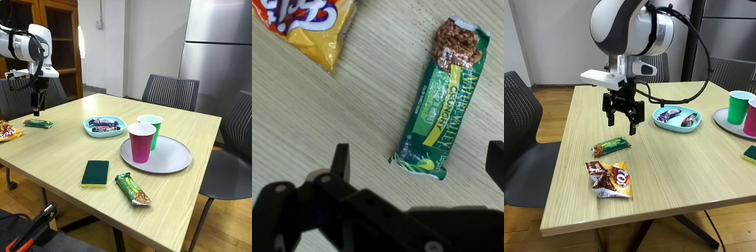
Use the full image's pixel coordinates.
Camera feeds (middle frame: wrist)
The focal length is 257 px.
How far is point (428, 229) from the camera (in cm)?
7.8
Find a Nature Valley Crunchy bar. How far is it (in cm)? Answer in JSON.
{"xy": [441, 102], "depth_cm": 20.1}
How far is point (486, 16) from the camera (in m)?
0.204
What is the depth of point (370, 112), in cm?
22.7
